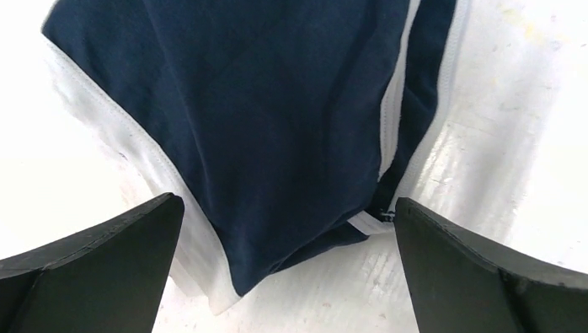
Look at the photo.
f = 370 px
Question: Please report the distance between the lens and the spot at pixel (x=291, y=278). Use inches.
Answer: 6.9 in

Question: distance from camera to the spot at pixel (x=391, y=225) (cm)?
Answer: 16.5 cm

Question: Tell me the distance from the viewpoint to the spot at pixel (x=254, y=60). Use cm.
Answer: 13.8 cm

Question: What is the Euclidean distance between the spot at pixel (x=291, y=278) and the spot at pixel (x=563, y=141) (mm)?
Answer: 135 mm

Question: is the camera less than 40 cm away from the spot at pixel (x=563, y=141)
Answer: Yes

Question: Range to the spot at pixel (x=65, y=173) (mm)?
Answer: 176 mm

